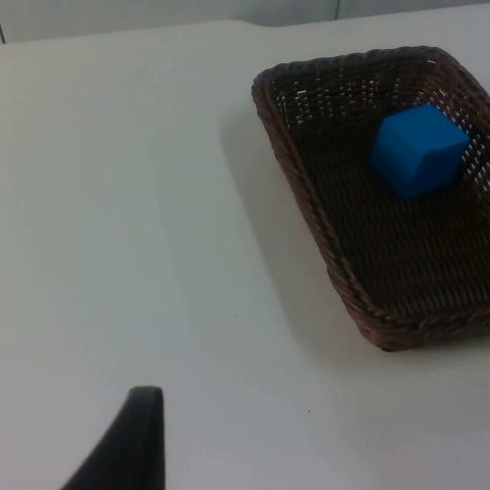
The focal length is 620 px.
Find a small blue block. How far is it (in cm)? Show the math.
Position in the image: (420, 147)
Edge pixels: (383, 120), (451, 182)
Apparent size = sqrt((451 - 383)^2 + (182 - 120)^2) = 92 px
True size ≈ 7.8 cm
Distance from the camera = focal length * true size / apparent size = 620 * 7.8 / 92 = 52.6 cm
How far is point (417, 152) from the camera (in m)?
0.50
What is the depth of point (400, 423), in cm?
41.8
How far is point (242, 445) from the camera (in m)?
0.41
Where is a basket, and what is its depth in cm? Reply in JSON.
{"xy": [415, 265], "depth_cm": 49.1}
